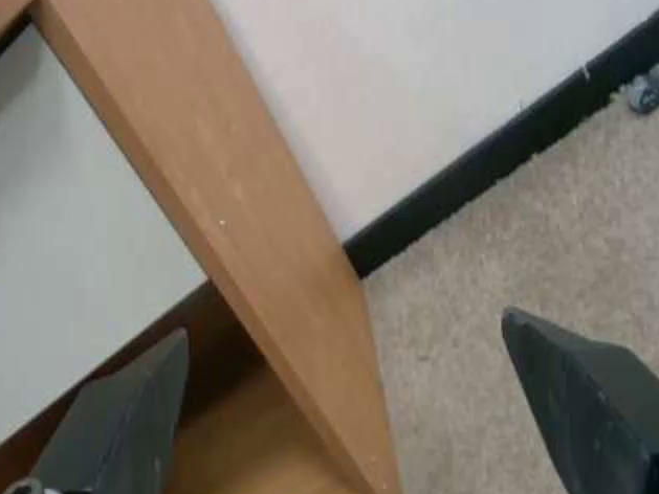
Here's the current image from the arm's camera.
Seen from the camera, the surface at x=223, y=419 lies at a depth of 62 centimetres.
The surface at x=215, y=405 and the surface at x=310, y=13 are 38 centimetres apart.
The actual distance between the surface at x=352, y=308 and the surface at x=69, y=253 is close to 37 centimetres.
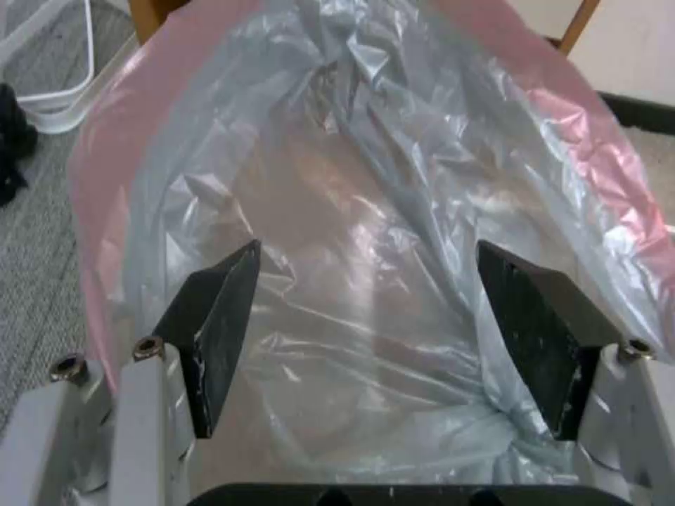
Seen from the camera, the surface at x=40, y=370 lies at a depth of 38 centimetres.
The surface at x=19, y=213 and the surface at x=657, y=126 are 116 centimetres apart.
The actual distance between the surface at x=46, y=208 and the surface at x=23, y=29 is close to 29 centimetres.
